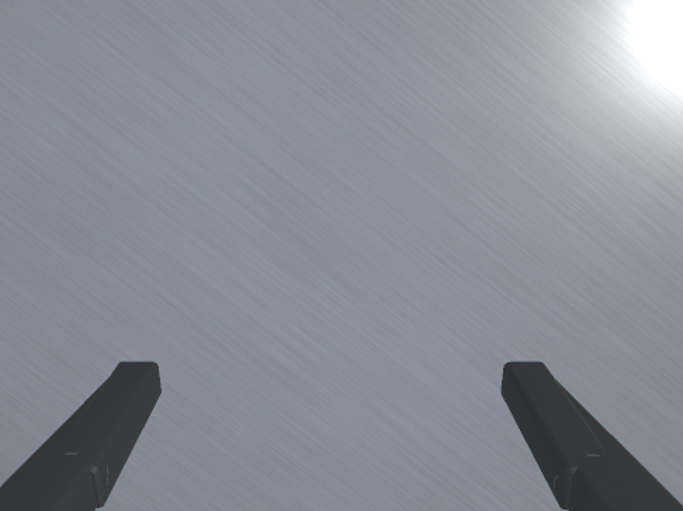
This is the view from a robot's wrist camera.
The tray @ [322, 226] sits four centimetres from the gripper's fingertips.
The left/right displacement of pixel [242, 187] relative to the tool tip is two centimetres to the left.
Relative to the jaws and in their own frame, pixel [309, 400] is zero centimetres to the left, three centimetres down and three centimetres forward.
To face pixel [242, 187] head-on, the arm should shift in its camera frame up.
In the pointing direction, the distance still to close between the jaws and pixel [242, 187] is four centimetres.
